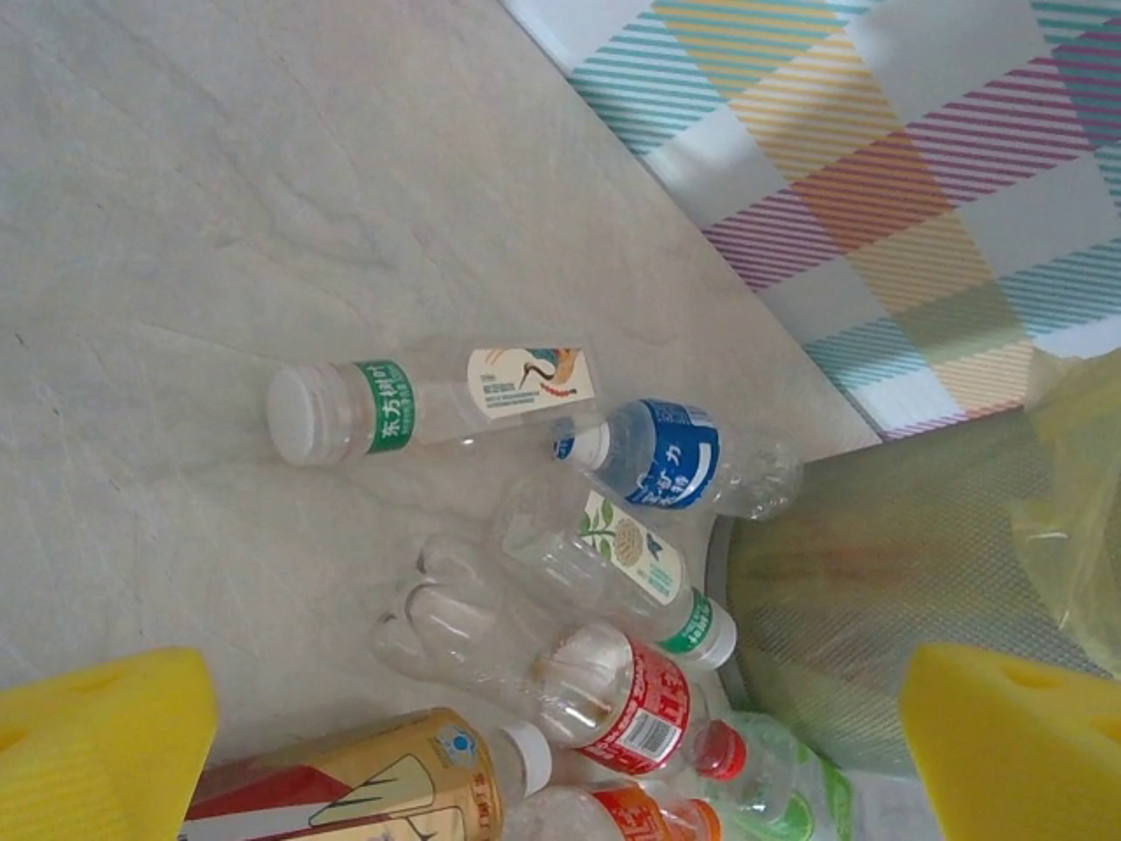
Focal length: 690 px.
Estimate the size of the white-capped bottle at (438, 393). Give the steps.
Real size ≈ 15.7 cm
Opposite edges: (268, 422), (593, 368)
Apparent size = √((593 − 268)² + (422 − 368)²) = 329 px
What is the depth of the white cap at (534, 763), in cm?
28.4
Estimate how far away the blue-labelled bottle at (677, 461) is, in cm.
40.7
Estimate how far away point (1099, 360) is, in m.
0.339
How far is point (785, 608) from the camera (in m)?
0.425
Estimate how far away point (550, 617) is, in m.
0.358
